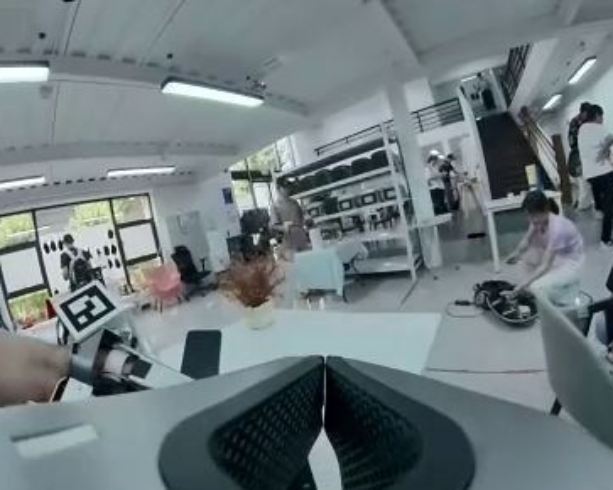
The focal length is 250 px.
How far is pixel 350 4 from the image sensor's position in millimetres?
1765

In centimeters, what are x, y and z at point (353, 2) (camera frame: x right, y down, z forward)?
(39.3, -219.2, 174.5)

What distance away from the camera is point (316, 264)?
9.748 ft

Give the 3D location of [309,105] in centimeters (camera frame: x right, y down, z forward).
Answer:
(3.4, -228.9, 387.9)

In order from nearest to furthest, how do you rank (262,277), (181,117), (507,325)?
(262,277), (507,325), (181,117)

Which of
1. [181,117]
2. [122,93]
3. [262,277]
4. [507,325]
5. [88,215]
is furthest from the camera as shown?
[88,215]

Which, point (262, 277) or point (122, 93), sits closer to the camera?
point (262, 277)

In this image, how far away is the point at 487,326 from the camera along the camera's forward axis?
1573mm

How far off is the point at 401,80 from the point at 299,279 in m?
3.051

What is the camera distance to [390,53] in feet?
8.823

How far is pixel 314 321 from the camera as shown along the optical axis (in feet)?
2.654

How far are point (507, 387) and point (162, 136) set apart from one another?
503.6 centimetres

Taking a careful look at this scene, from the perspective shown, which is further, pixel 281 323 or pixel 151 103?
pixel 151 103

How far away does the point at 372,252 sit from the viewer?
12.488 ft

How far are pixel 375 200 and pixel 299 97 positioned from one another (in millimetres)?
1996

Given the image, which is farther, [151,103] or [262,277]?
[151,103]

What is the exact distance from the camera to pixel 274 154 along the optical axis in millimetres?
5722

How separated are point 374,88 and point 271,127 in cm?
202.4

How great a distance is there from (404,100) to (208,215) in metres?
4.617

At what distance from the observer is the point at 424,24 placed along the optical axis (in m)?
2.123

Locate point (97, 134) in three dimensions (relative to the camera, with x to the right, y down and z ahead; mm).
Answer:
(-3004, -1530, 2924)

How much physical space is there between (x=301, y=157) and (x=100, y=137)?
4.054m

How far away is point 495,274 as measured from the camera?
7.577ft
